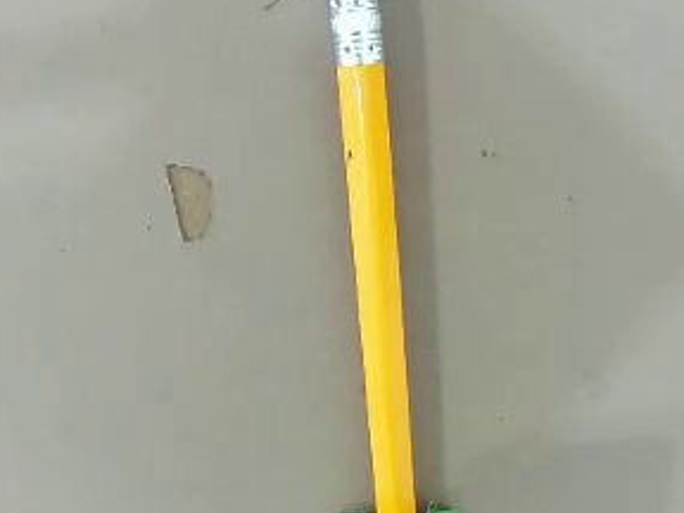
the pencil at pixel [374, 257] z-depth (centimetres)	13.1
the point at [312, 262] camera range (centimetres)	13.9
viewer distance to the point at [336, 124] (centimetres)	13.2
